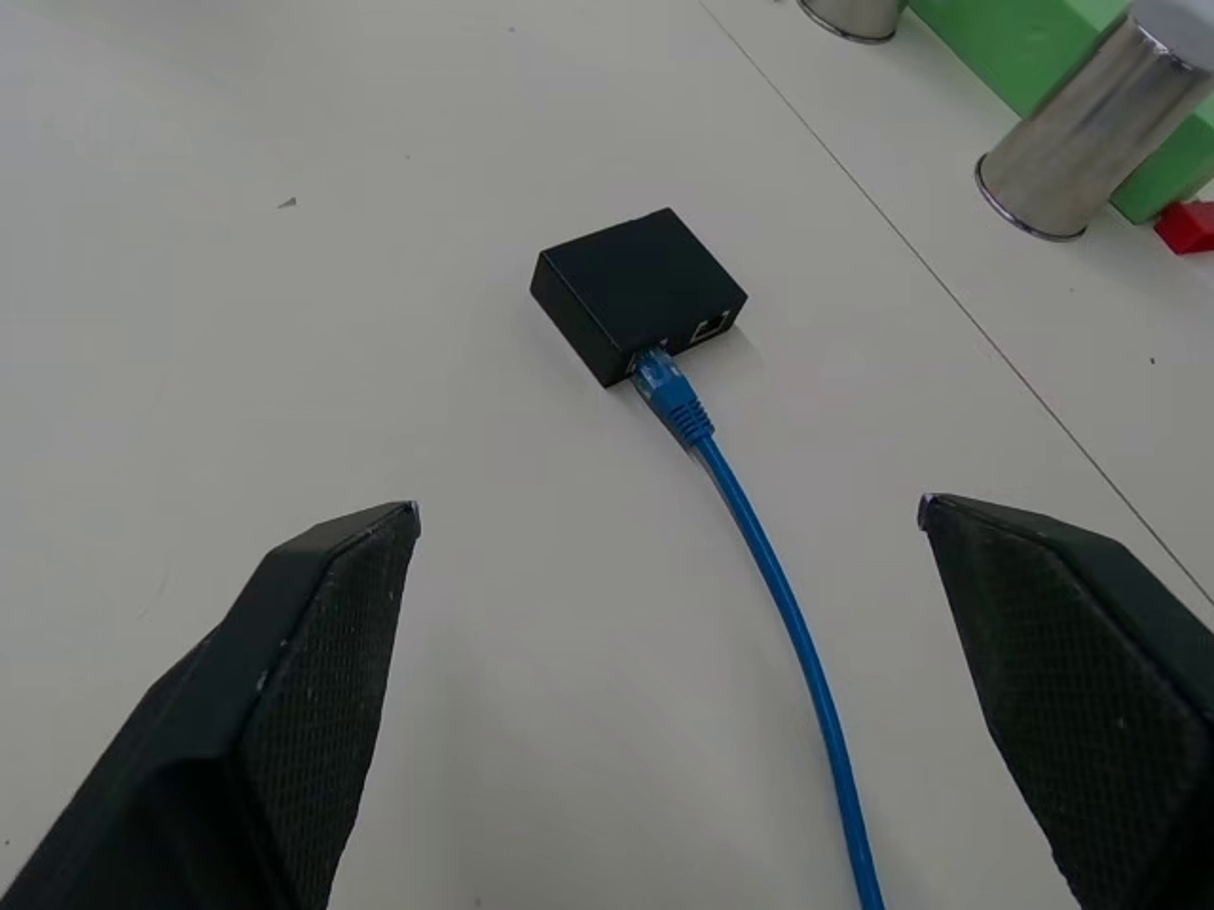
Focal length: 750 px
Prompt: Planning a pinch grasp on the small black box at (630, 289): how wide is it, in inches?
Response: 2.1 inches

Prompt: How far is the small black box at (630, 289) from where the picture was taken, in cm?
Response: 22.1 centimeters

